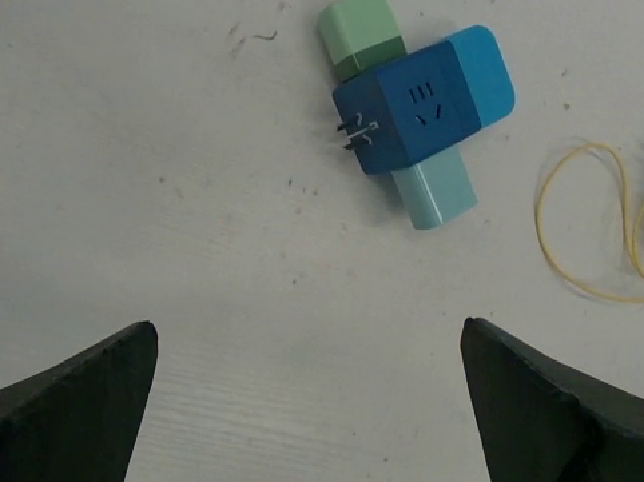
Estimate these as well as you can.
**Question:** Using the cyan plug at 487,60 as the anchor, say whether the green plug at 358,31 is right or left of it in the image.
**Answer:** left

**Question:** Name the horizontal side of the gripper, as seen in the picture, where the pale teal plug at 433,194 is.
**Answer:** right

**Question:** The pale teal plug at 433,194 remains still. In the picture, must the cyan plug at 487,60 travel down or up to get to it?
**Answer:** down

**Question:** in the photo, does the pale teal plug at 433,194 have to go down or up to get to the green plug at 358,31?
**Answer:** up

